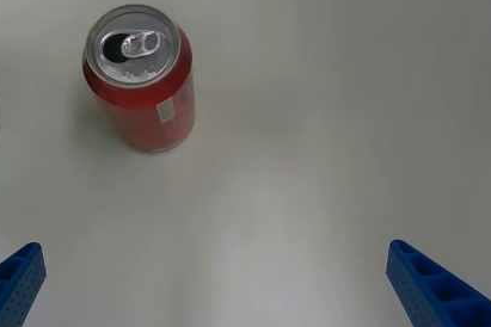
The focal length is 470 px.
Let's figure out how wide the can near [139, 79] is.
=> Probably around 6.1 cm.
